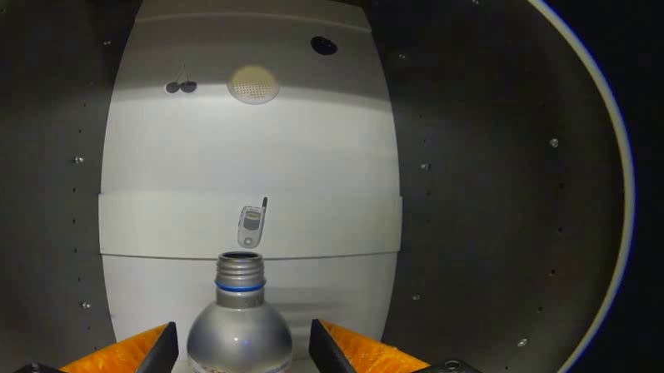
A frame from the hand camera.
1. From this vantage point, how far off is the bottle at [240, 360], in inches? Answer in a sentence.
The bottle at [240, 360] has a depth from the camera of 3.8 inches.
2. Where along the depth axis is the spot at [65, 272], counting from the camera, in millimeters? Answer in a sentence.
The camera sees the spot at [65, 272] at a depth of 122 millimeters.
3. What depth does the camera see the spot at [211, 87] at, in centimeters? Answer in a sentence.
In this image, the depth of the spot at [211, 87] is roughly 25.9 centimeters.
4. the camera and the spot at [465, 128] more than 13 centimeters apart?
yes
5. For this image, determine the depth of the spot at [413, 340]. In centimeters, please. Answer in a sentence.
The range from the camera to the spot at [413, 340] is 25.0 centimeters.
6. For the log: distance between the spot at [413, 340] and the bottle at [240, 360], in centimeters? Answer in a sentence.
The straight-line distance between the spot at [413, 340] and the bottle at [240, 360] is 23.1 centimeters.
